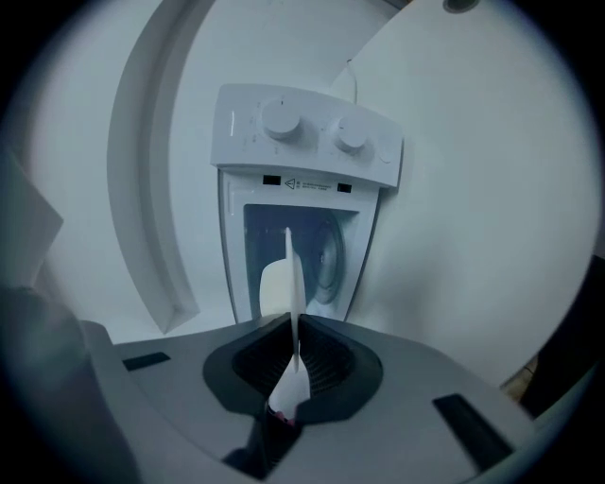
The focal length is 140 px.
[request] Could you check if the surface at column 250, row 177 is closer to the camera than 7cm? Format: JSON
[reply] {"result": false}
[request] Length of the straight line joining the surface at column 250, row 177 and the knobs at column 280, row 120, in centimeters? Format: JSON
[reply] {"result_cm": 7}
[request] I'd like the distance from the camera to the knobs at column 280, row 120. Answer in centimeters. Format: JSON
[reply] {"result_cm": 12}
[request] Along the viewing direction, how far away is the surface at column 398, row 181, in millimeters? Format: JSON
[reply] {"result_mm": 202}
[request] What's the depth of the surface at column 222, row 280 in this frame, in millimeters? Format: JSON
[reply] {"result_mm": 565}
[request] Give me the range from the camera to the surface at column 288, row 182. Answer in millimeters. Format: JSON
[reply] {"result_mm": 176}
